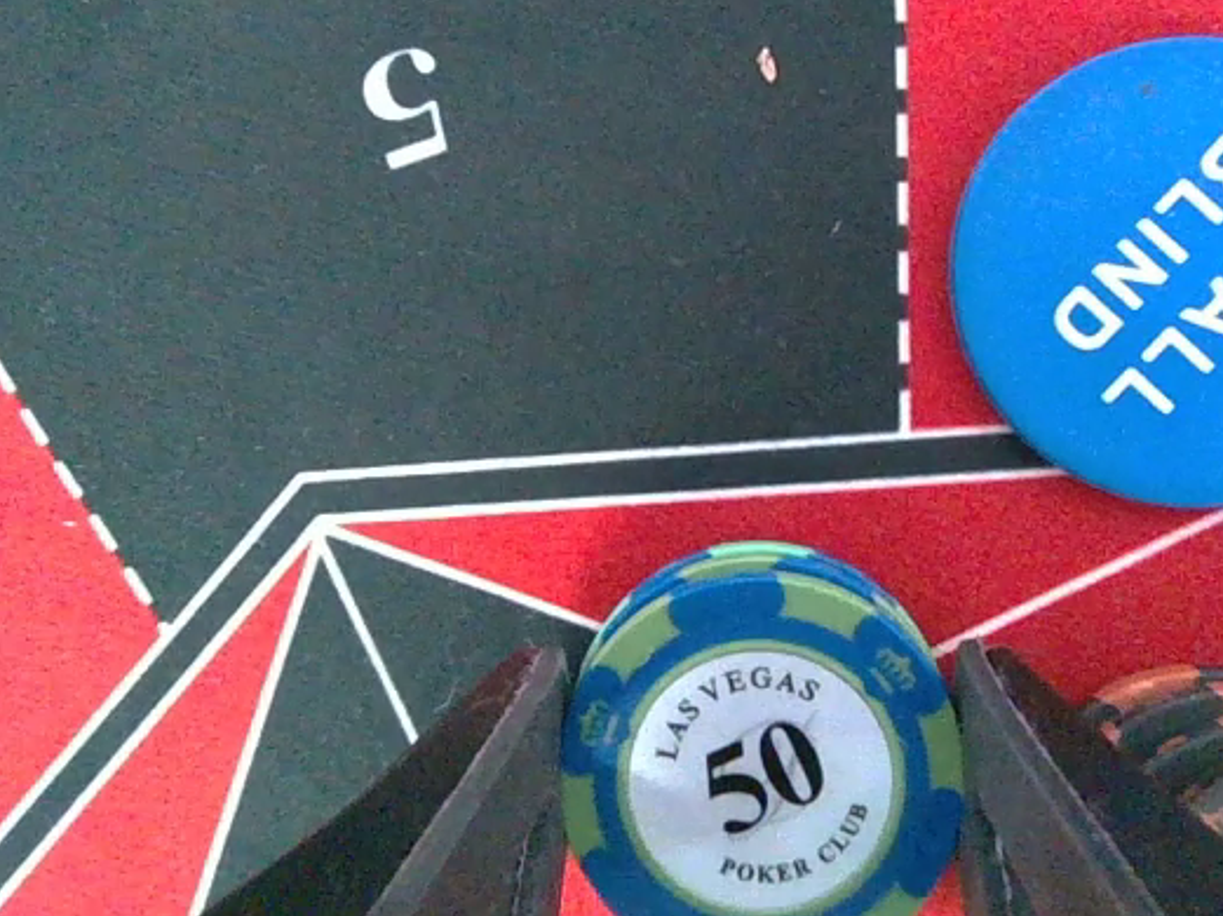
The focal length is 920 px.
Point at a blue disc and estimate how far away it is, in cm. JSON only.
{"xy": [1196, 247], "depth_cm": 9.5}
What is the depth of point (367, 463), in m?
0.105
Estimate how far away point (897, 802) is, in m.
0.081
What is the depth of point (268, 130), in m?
0.108
